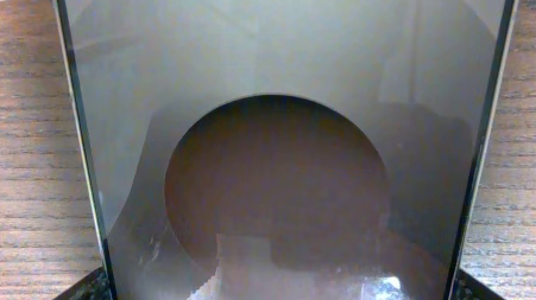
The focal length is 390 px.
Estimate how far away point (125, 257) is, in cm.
9.1
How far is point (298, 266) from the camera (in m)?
0.093
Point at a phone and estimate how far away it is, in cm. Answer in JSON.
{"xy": [284, 62], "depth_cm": 7.4}
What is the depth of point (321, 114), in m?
0.078
